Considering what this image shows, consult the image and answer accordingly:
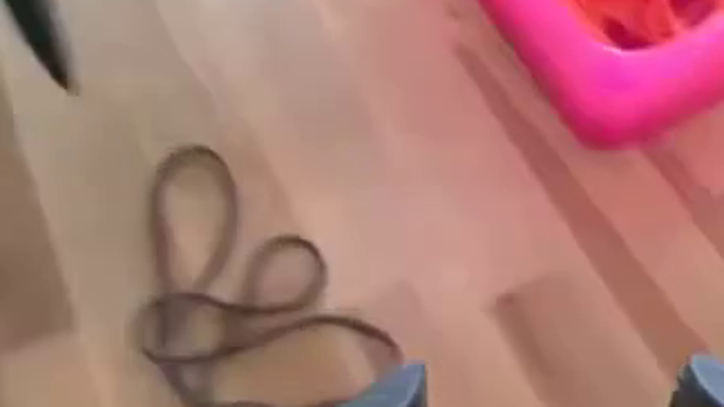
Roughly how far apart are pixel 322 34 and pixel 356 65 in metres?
0.02

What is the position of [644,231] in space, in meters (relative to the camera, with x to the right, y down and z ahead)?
(0.108, 0.010, 0.264)

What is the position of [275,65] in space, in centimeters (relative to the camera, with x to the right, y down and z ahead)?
(-3.5, -5.9, 33.1)

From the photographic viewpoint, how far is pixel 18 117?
33.6 centimetres

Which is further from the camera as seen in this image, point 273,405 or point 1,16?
point 1,16

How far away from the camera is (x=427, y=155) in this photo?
0.973 feet

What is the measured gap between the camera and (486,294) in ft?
0.86

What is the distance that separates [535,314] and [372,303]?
0.196 ft

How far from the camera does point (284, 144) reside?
31.0 cm

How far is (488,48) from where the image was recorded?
32.0cm

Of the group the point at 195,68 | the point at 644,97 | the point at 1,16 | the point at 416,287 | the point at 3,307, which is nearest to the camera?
the point at 644,97

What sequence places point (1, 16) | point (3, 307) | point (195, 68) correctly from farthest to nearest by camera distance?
1. point (1, 16)
2. point (195, 68)
3. point (3, 307)

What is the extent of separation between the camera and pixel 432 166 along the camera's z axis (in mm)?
294

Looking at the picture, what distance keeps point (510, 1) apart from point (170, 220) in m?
0.16

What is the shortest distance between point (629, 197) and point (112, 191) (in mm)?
204

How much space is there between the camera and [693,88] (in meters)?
0.26

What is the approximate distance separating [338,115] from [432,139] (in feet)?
0.14

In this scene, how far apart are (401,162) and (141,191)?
0.10 meters

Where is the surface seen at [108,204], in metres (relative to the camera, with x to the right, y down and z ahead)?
(-0.097, 0.001, 0.308)

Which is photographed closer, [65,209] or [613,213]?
[613,213]

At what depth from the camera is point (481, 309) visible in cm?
26.0

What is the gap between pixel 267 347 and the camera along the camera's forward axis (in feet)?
0.87
